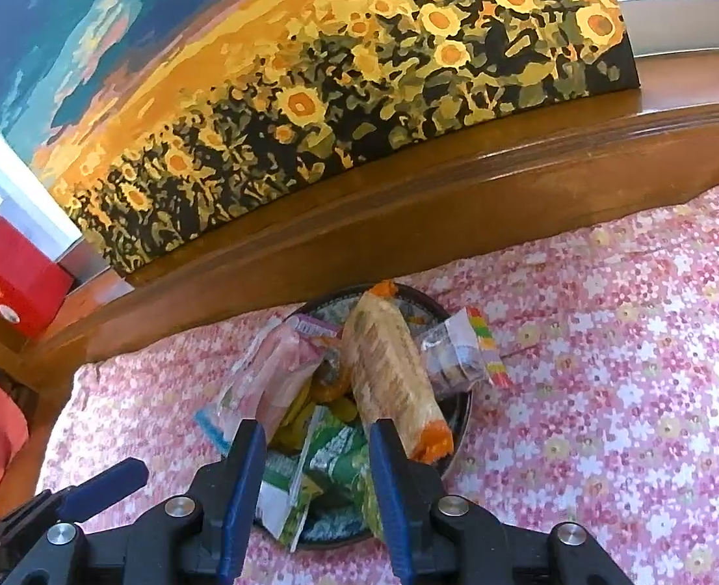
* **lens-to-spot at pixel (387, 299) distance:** 209 mm
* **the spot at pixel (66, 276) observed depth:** 520 mm
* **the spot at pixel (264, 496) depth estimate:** 187 mm
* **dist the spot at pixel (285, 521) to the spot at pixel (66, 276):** 569 mm
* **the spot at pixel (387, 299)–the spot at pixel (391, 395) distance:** 58 mm
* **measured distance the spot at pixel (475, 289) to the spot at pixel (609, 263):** 85 mm
